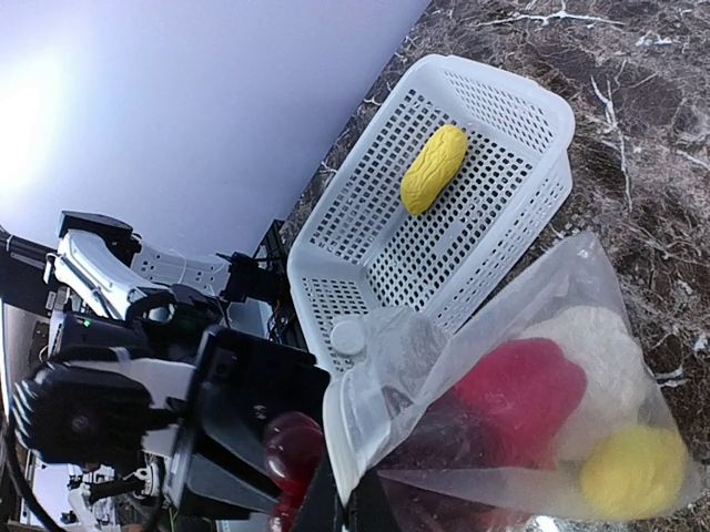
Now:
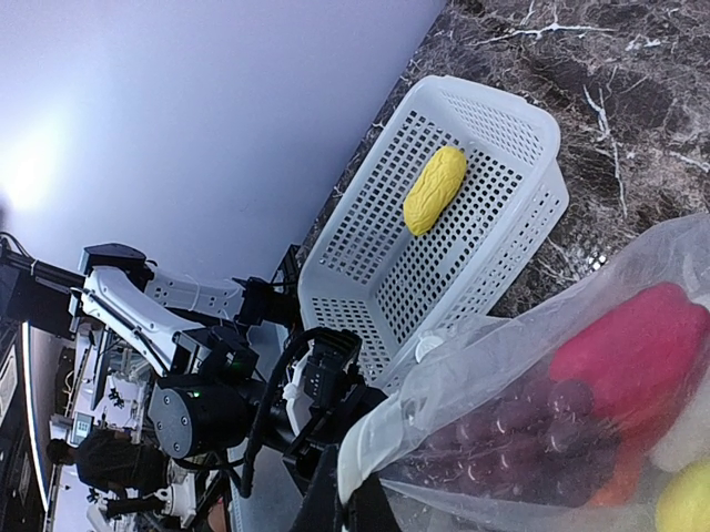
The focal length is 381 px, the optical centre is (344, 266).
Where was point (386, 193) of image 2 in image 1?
[381, 172]
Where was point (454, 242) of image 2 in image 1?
[451, 223]
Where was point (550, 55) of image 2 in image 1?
[557, 43]
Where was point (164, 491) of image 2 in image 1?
[144, 471]
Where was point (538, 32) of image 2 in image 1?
[544, 18]
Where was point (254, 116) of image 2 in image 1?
[242, 87]
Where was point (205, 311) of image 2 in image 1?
[192, 286]
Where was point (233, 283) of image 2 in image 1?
[218, 258]
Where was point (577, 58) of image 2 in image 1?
[585, 48]
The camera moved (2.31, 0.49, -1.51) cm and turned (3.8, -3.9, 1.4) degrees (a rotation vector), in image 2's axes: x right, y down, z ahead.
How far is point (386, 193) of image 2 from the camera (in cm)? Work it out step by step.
Same point in image 1: (381, 172)
Lens distortion: small
Corrected for the turn = (381, 172) rotated by (-3.8, 3.9, -1.4) degrees = (405, 197)
Parallax in x = 405 - 386 = 19 px
Pixels from centre = 405 - 344 = 61 px
Depth = (focal length * move right - pixels from centre * move ahead) / parallax = (381 * 2.31 - 61 * (-1.51)) / 19 = (880.11 - (-92.11)) / 19 = 972.22 / 19 = 51.2 cm
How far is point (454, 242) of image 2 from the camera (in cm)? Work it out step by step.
Same point in image 1: (451, 223)
Lens distortion: small
Corrected for the turn = (451, 223) rotated by (-3.8, 3.9, -1.4) degrees = (478, 245)
Parallax in x = 478 - 454 = 24 px
Pixels from centre = 478 - 344 = 134 px
Depth = (focal length * move right - pixels from centre * move ahead) / parallax = (381 * 2.31 - 134 * (-1.51)) / 24 = (880.11 - (-202.34)) / 24 = 1082.45 / 24 = 45.1 cm
